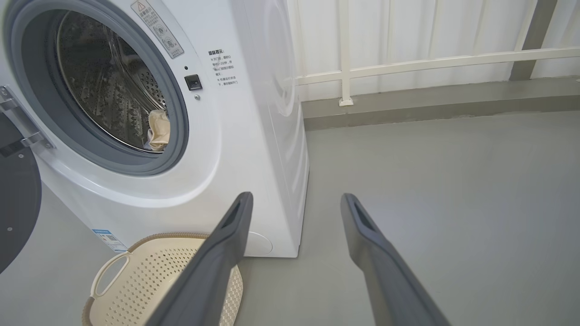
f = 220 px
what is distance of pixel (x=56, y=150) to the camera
About 44.3 centimeters from the camera.
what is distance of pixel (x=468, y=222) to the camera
About 54.5 centimeters from the camera.
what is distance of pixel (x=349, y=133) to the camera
About 103.7 centimeters from the camera.
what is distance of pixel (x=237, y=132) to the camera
About 34.6 centimeters from the camera.
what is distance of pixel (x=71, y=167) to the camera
About 46.7 centimeters from the camera.
